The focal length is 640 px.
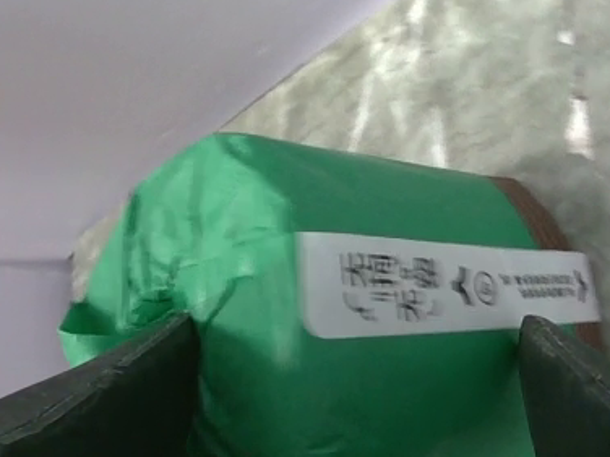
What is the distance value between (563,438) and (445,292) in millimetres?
41

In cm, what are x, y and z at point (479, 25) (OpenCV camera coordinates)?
(6.4, -7.4, 22.9)

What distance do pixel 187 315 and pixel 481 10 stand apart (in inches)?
6.29

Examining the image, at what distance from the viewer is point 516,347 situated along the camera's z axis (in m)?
0.14

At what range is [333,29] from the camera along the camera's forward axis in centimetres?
30.2

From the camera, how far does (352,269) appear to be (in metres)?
0.13

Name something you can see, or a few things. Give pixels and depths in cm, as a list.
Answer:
- dark green paper towel roll (354, 405): 11.8 cm

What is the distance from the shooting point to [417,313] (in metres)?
0.13

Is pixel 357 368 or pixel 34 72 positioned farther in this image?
pixel 34 72

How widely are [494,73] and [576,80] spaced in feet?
0.11

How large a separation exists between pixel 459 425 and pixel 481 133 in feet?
0.40

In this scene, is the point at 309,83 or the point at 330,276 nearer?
the point at 330,276

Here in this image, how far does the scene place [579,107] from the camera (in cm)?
19.1

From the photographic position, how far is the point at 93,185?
0.48 m

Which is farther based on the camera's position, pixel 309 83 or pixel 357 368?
pixel 309 83

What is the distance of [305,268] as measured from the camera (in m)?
0.12

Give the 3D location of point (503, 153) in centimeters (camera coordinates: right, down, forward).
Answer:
(6.8, -2.6, 21.4)

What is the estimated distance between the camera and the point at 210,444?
12.7 cm
